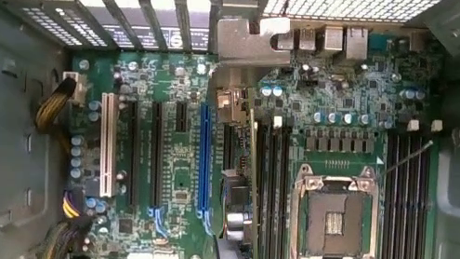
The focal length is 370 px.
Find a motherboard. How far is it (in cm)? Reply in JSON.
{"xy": [345, 151], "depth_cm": 31.4}
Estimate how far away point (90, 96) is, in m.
0.31
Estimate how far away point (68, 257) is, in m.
0.32
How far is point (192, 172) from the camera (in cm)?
31.7
